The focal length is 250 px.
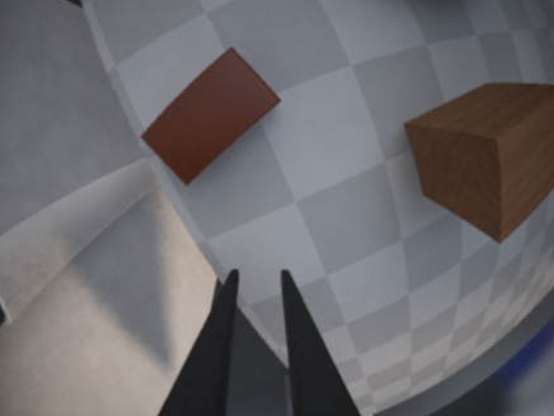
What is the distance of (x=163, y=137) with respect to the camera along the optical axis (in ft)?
0.303

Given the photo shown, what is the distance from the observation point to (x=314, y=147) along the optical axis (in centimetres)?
12.0

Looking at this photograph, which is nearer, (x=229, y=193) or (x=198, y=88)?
(x=198, y=88)

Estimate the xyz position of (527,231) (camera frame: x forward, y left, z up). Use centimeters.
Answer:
(16.5, -26.6, -2.6)

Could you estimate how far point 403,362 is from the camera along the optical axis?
20.8 centimetres

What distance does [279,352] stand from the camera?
0.576ft

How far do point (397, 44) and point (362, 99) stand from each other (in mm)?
41

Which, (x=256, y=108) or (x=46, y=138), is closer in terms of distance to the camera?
(x=256, y=108)

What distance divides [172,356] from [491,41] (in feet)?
2.165

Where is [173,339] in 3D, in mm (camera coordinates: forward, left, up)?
(461, 226, -295)

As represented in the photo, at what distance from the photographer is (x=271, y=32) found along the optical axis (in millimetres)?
97

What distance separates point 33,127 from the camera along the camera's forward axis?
0.269 m

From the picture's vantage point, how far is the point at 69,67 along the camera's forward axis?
1.271 feet

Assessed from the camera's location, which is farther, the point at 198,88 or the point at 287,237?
the point at 287,237

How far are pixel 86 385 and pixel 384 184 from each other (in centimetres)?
42.7

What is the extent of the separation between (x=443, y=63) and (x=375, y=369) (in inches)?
10.60

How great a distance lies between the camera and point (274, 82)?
10.7cm
